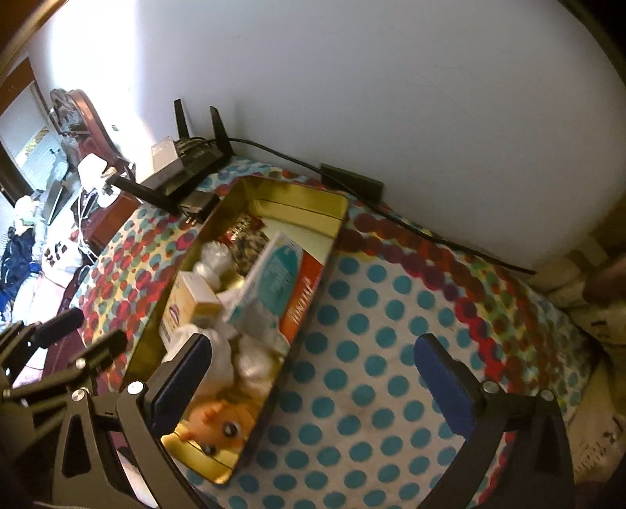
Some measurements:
Looking at this photo, what's the depth of the tray at (x=313, y=196)?
=> 29.1 cm
By what amount is the surface at (x=112, y=312) deeper than the orange doll at (x=213, y=423)?
=> 12.2 cm
Who's closer to the camera, the surface at (x=247, y=284) or the surface at (x=132, y=305)?
=> the surface at (x=247, y=284)
Determine whether the surface at (x=341, y=91) is positioned farther from the camera than the surface at (x=133, y=287).
=> no
In terms of distance from the camera, does the surface at (x=463, y=302) exceed the surface at (x=230, y=449)?
=> yes
